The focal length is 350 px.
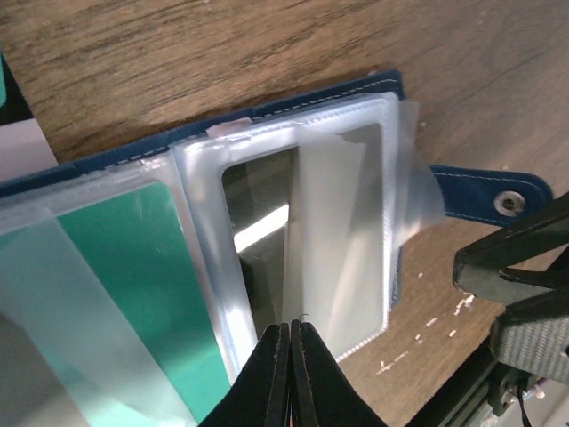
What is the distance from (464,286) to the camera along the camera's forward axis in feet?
0.390

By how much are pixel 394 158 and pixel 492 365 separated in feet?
0.851

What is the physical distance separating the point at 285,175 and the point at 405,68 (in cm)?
6.3

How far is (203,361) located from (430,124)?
11.9 cm

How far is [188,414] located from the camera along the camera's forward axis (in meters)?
0.098

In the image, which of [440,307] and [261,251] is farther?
[440,307]

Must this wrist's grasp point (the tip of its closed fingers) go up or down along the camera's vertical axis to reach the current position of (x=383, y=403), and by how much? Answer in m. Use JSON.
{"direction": "down", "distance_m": 0.074}

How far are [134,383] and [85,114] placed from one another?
0.064 m

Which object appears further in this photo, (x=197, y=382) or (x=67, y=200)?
(x=197, y=382)

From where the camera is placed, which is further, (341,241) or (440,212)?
(440,212)

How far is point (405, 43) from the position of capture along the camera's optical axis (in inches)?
4.60

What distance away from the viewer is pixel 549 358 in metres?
0.087

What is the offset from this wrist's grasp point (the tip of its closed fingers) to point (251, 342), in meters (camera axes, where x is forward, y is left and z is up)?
(0.010, 0.012, -0.004)

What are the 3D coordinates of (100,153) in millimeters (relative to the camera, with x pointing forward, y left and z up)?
(76, 41, 14)

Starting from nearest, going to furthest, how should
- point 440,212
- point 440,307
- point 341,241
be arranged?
1. point 341,241
2. point 440,212
3. point 440,307

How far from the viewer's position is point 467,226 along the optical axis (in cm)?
18.5

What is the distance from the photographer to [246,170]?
8.9 centimetres

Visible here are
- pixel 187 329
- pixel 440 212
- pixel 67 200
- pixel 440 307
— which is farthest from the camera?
pixel 440 307

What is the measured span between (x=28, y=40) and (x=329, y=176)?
0.075 m

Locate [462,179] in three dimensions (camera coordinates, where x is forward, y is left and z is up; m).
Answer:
(0.129, -0.065, 0.014)

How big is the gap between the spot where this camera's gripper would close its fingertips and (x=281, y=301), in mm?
18

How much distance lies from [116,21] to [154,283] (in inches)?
2.20

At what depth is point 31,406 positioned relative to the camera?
0.073 meters

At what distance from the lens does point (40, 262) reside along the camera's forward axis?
0.065m

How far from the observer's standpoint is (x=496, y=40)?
5.71 inches

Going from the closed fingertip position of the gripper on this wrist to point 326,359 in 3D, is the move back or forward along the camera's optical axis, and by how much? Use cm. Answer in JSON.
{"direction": "back", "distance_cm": 2.5}

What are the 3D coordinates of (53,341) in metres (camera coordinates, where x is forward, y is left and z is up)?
(0.071, 0.048, -0.026)
